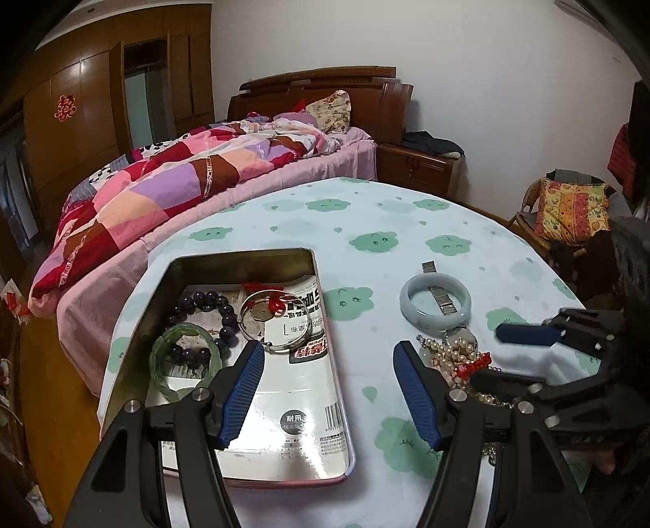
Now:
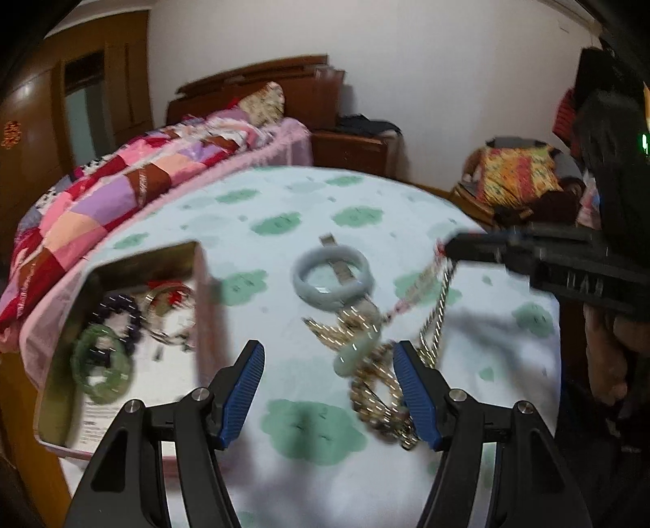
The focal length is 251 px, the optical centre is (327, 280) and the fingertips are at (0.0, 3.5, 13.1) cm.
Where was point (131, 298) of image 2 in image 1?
[222, 297]
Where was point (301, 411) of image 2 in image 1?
[412, 429]
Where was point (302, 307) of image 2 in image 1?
[410, 330]
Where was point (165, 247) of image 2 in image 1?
[272, 250]
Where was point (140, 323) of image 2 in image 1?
[237, 327]
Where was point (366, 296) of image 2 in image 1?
[466, 326]
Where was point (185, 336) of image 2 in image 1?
[292, 346]
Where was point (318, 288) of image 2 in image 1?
[424, 314]
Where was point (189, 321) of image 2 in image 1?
[297, 331]
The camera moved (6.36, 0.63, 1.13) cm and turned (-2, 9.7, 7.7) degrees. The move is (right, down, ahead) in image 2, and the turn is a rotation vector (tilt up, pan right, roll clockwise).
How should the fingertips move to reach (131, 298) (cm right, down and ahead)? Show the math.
Same point in image 1: (222, 297)
Lens distortion: too large to triangulate
Estimated depth ~ 19.6 cm
Right of the camera ~ -19.9 cm
Down from the camera ~ 1.9 cm
From the fingertips = (right, down, depth) - fingertips = (-19.9, 1.9, 19.6) - (0.0, 3.5, 13.1) = (-19.9, -1.6, 6.5) cm
If I closed now, would that point be between the fingertips? no
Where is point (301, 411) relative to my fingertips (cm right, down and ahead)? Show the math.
Same point in image 1: (412, 429)
Lens distortion: too large to triangulate
Estimated depth ~ 14.6 cm
Right of the camera ~ -1.7 cm
Down from the camera ~ 8.5 cm
From the fingertips = (right, down, depth) - fingertips = (-1.7, 8.5, 14.6) - (0.0, 3.5, 13.1) = (-1.7, 5.0, 1.5) cm
If I closed now, would that point be between the fingertips? no
